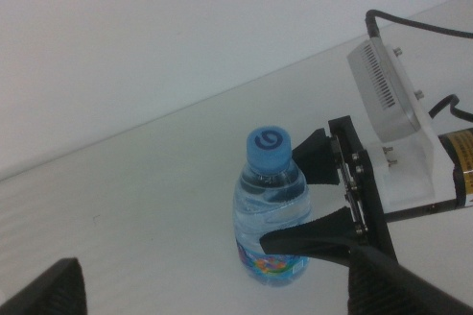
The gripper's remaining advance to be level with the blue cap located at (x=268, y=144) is 7.4 in.
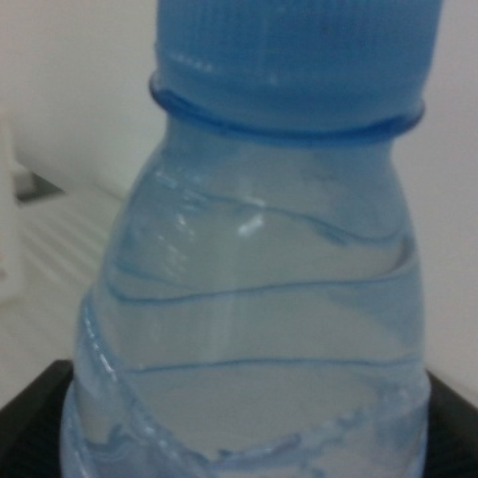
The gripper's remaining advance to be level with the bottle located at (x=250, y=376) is 6.2 in.
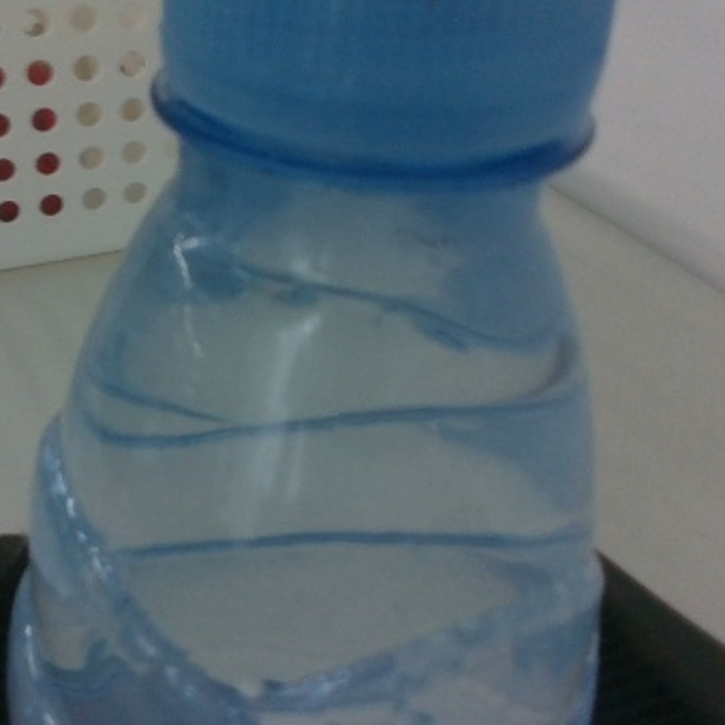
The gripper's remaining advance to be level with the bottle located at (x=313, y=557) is 4.1 in.
